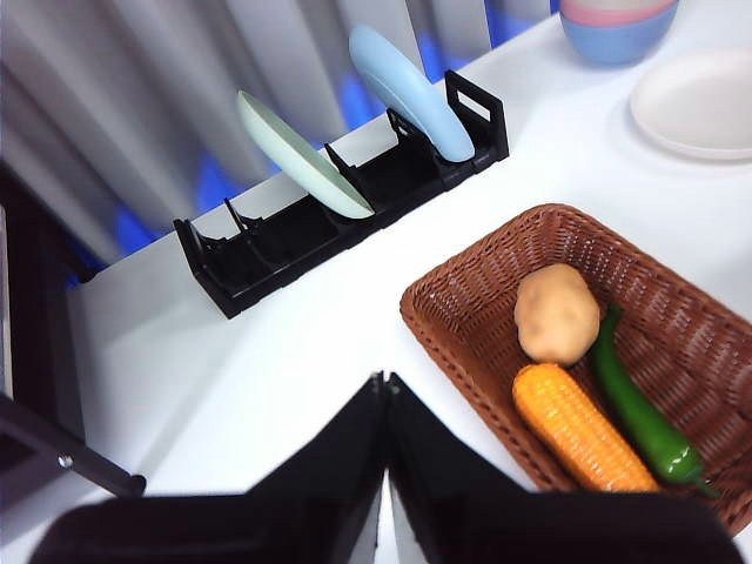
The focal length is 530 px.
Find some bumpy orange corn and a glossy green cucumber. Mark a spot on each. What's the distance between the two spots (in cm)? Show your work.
Bumpy orange corn: at (581, 428), depth ≈ 37.8 cm
Glossy green cucumber: at (639, 411), depth ≈ 39.0 cm
Offset in the image plane ≈ 4.8 cm
Depth offset = 39.0 - 37.8 = 1.2 cm
Total distance = √(offset in the image plane² + depth offset²) = √(4.8² + 1.2²) = 4.9 cm
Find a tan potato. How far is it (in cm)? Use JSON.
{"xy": [557, 313], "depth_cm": 42.7}
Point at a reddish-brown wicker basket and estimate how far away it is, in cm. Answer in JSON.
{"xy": [693, 341], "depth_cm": 42.3}
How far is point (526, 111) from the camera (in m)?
0.741
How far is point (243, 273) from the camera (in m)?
0.652
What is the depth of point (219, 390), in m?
0.570
